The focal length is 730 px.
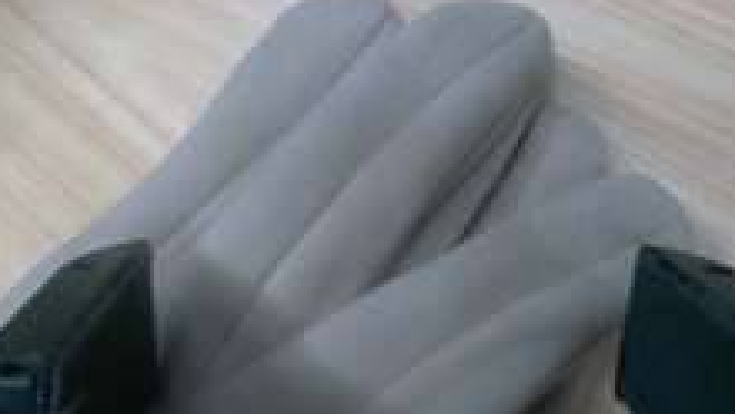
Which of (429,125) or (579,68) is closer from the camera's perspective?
(429,125)

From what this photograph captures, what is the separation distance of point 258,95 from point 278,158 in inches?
0.76

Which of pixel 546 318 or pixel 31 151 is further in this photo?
pixel 31 151

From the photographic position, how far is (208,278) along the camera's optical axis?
0.10 metres

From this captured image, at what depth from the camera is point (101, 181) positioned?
164mm

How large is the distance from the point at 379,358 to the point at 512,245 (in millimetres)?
25

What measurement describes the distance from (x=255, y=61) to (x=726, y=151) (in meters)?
0.09

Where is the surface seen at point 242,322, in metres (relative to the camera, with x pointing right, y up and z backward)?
(-0.017, -0.015, -0.094)

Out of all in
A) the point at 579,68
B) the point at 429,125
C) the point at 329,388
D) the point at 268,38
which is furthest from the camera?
the point at 579,68

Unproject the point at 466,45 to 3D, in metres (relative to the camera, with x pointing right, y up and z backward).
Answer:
(0.016, 0.026, -0.121)

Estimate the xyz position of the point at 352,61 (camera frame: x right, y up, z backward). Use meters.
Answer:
(-0.003, 0.024, -0.124)

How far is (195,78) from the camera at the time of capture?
0.565ft

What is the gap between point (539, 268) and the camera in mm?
100

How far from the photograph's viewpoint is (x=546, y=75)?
0.13 meters

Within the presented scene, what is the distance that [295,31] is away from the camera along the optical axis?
13.2cm

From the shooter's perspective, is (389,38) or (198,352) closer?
(198,352)

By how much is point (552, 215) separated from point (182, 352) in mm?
55

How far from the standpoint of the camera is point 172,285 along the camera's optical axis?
0.10 m

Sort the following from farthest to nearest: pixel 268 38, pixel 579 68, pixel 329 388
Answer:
pixel 579 68 > pixel 268 38 > pixel 329 388

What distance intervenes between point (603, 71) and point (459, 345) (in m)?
0.09

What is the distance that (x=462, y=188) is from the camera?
11.5cm

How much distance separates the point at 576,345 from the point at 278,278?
1.60 inches

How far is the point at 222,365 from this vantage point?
9.2cm
